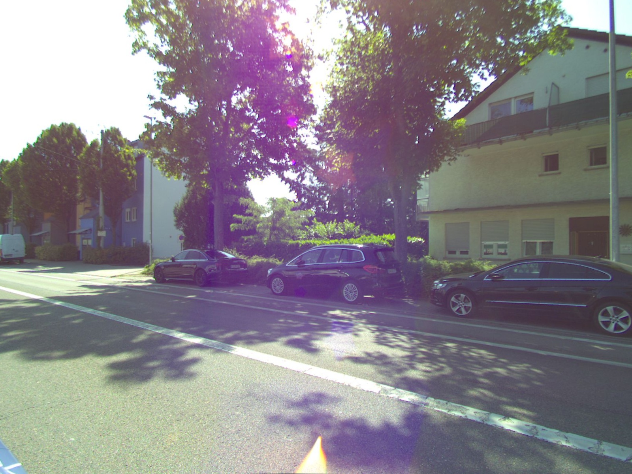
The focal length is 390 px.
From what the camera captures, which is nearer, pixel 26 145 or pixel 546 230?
pixel 546 230

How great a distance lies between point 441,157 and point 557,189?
6974mm

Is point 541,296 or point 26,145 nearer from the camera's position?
point 541,296

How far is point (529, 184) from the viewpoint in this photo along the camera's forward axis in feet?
58.0

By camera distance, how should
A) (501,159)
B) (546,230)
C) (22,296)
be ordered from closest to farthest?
(22,296) → (546,230) → (501,159)

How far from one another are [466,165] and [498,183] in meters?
1.82

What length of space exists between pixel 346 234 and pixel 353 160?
10.8 m

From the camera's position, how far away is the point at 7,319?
734 cm

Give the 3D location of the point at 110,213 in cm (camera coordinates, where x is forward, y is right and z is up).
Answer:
(3195, -1720, 192)

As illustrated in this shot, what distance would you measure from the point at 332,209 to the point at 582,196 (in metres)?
22.9

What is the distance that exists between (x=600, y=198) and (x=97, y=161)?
3338 cm

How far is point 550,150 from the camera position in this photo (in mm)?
17138

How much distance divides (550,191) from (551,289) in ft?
35.9

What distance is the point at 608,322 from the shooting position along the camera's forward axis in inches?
295

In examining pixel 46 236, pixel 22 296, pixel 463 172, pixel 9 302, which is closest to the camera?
pixel 9 302

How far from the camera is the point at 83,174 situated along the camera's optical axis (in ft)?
102

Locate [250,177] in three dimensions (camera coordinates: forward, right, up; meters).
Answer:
(21.13, -3.55, 3.12)

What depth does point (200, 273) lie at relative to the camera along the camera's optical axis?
1496 cm

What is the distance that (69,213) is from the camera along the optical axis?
128 ft

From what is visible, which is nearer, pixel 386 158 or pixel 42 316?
pixel 42 316

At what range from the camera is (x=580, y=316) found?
7.65 metres

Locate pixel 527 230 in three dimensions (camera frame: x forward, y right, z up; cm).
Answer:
(1781, 920, 27)

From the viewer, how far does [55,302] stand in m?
9.64
